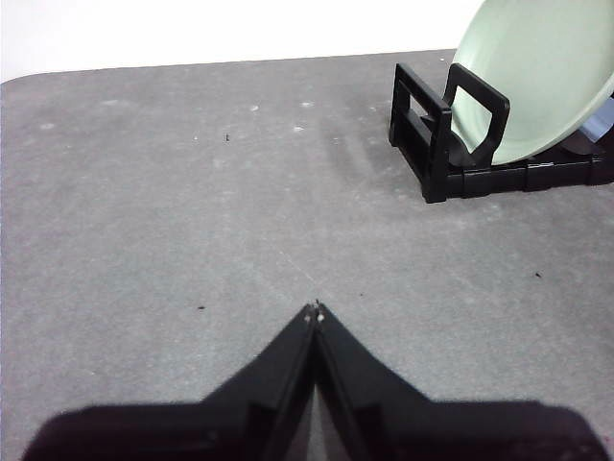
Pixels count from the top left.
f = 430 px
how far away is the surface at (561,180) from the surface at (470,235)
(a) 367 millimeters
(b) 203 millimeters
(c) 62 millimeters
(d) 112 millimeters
d
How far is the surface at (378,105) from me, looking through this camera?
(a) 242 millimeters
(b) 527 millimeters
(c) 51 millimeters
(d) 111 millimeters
b
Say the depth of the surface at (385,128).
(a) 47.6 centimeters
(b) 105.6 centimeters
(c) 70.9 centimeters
a
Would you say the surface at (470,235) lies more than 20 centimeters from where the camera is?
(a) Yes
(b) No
a
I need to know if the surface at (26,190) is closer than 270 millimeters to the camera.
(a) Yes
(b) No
b
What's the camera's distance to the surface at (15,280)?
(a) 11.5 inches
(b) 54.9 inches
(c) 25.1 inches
a
